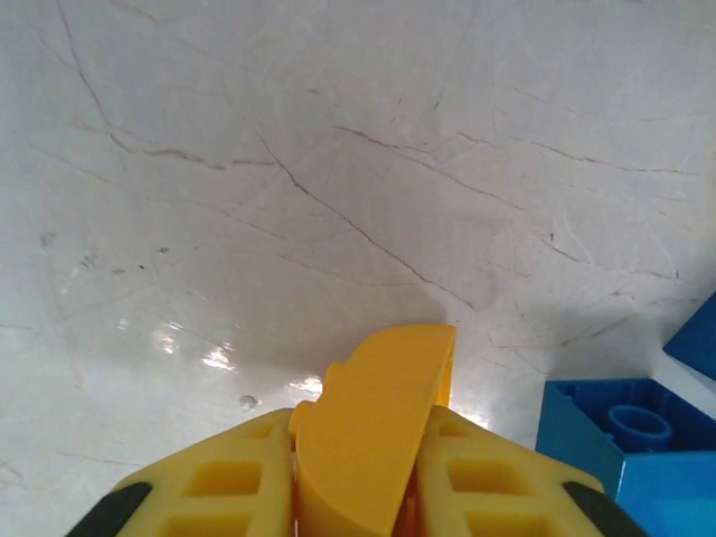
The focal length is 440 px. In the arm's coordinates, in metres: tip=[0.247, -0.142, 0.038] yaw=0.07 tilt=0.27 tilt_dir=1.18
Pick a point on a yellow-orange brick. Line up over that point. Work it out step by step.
Yellow-orange brick: pixel (380, 391)
Going straight down, the gripper lands at: (344, 387)
Error right in the picture ~ 0.004 m
Error up in the picture ~ 0.015 m
Picture right, in the arm's axes = (cos(yaw), sin(yaw)) = (cos(0.07), sin(0.07)) = (0.998, 0.070)
Picture up, in the arm's axes = (-sin(yaw), cos(yaw)) = (-0.070, 0.998)
Move = error right * picture right + error up * picture up = 0.004 * (0.998, 0.070) + 0.015 * (-0.070, 0.998) = (0.003, 0.015) m
New position = tip + move = (0.247, -0.142) + (0.003, 0.015) = (0.250, -0.127) m
Length of the move = sqrt(0.003**2 + 0.015**2) = 0.015 m
Lined up before the move (within 0.02 m)? 0.015 < 0.02, so yes
